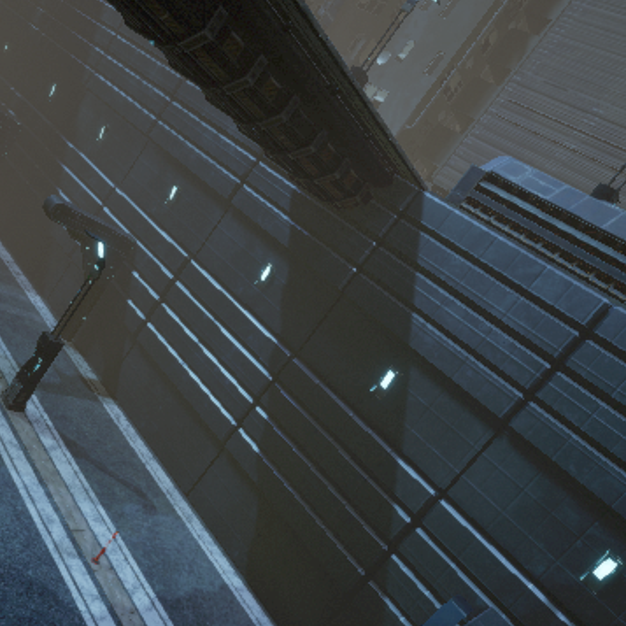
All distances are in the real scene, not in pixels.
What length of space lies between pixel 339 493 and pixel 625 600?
6.90 metres

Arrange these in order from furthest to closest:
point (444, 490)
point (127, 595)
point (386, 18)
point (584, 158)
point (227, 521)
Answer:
point (386, 18), point (584, 158), point (227, 521), point (444, 490), point (127, 595)

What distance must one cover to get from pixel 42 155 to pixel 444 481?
78.7 ft

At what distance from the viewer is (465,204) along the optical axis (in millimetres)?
16214

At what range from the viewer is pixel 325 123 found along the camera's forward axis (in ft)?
47.3

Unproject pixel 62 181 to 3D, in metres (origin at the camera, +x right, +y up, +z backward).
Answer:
(-11.38, 5.79, -25.71)

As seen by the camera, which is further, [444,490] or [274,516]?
[274,516]

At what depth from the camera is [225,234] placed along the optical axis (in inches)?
789

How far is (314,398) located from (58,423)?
789 cm

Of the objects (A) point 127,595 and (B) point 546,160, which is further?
(B) point 546,160

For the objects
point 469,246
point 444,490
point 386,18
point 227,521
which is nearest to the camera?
point 444,490

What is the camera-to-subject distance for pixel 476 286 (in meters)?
14.8

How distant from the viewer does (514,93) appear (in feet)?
93.8

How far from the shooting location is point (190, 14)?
11.0 meters

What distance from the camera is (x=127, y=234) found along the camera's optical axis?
21.9m

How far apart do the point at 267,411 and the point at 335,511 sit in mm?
3849

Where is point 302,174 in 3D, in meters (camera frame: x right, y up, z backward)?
(-0.33, 3.64, -15.81)

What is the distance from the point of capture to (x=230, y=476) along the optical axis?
1700 cm

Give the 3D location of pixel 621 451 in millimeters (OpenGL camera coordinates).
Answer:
(6602, -3041, -12136)

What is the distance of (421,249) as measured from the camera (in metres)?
15.9

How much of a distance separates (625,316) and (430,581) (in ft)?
24.8

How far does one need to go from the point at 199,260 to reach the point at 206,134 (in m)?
4.81

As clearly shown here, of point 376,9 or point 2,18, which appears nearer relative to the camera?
point 2,18
